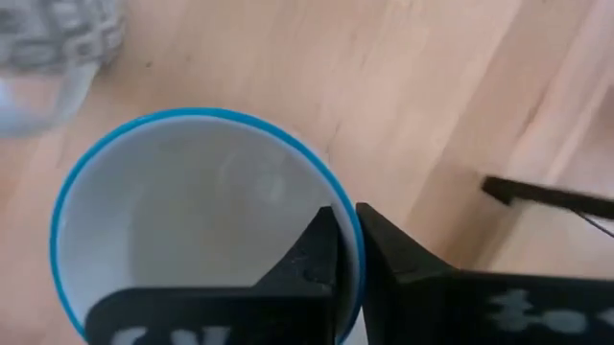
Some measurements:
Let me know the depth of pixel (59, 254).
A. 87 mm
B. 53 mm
A.
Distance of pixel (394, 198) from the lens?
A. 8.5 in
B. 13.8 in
A.
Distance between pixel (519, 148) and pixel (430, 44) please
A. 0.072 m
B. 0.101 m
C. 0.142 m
B.
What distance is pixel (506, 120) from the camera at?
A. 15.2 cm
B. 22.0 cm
B.
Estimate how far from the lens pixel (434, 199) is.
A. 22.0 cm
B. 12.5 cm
A.
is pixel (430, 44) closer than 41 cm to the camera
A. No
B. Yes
B.
